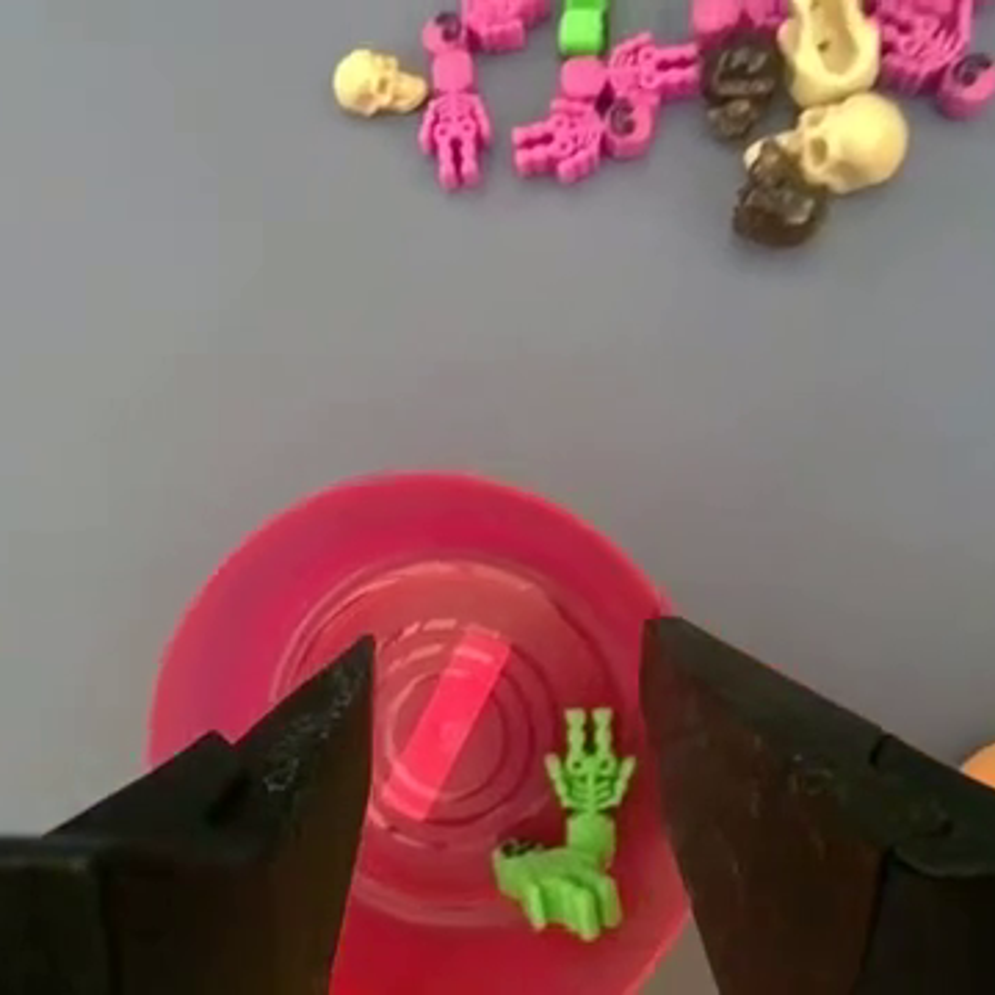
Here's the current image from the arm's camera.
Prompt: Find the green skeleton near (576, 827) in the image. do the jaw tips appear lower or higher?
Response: higher

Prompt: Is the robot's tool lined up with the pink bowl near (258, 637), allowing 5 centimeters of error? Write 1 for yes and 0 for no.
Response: 0

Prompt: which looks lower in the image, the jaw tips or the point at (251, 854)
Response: the point at (251, 854)

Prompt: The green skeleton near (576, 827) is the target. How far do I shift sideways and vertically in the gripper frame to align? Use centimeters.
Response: right 2.9, then down 8.2

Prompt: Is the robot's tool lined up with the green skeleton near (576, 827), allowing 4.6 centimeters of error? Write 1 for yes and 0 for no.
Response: 0

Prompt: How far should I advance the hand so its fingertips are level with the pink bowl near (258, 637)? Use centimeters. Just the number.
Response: 9.4

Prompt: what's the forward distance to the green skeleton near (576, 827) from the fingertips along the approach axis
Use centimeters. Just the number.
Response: 6.9

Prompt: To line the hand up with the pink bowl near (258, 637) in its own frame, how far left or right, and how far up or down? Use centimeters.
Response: left 4.5, then down 4.7

